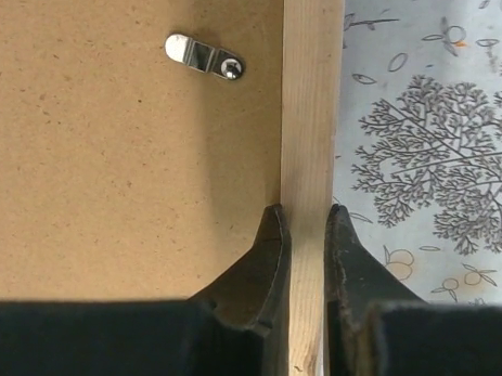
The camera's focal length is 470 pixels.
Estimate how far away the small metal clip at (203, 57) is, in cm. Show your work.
Real span ≈ 2.6 cm
Edge pixels: (166, 43), (243, 72)
Span in pixels = √((243 − 166)² + (72 − 43)²) = 82 px
Distance = focal length × real span ÷ span in pixels = 470 × 2.6 ÷ 82 = 14.9 cm
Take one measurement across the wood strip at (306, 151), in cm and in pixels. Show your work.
Real span ≈ 1.6 cm
Edge pixels: (282, 151), (333, 153)
Span in pixels = √((333 − 282)² + (153 − 151)²) = 51 px
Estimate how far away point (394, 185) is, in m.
0.173
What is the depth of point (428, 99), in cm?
15.9
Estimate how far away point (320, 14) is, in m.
0.135
